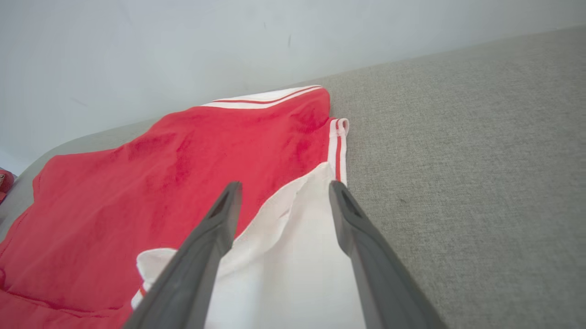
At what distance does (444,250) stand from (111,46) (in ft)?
1.87

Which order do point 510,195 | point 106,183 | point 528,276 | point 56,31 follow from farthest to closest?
point 56,31 > point 106,183 > point 510,195 > point 528,276

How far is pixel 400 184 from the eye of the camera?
14.4 cm

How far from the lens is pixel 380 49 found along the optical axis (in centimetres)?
38.1

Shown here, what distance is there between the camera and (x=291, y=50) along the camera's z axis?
39.4 centimetres

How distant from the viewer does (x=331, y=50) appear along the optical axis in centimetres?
39.0

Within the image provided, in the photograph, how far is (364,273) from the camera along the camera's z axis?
6.7 cm

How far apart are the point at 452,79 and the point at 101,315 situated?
12.70 inches

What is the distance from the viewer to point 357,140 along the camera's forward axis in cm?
17.3

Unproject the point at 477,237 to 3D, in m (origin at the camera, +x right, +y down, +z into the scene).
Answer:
(0.099, 0.039, 0.116)

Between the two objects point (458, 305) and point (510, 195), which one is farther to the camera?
point (510, 195)

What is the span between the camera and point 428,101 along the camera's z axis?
7.15 inches

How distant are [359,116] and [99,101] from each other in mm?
611

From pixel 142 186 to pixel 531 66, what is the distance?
13.84 inches

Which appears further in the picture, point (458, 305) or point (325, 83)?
point (325, 83)

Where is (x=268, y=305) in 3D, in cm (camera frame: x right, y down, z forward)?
(-1.3, 7.7, 12.1)

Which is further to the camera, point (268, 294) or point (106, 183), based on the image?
point (106, 183)

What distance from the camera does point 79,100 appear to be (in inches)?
20.10

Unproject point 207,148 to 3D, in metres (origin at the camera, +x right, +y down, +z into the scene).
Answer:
(-0.078, -0.014, 0.209)

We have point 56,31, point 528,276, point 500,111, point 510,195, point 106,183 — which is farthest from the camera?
point 56,31

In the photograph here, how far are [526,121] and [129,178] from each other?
1.053ft

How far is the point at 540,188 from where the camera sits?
0.398ft

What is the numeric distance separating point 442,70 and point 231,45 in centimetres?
33.3
